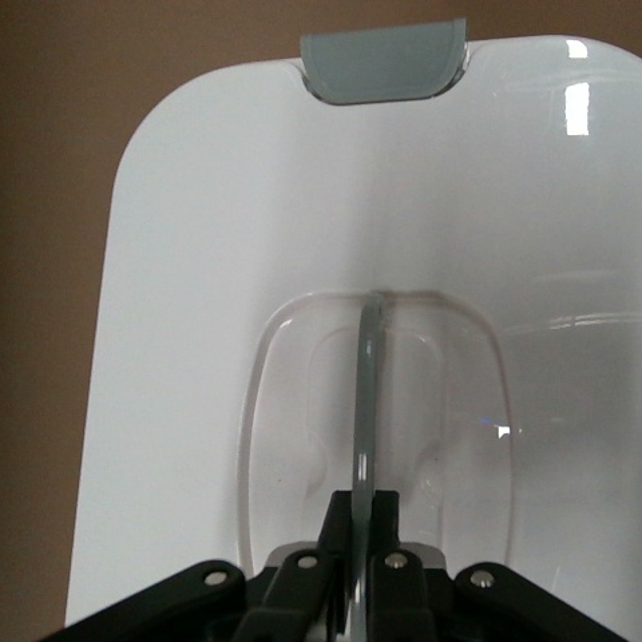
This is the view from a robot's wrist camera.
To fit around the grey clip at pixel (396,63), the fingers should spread 29 millimetres.
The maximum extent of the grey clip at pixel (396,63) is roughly 63 millimetres.
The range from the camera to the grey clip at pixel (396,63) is 204 millimetres.
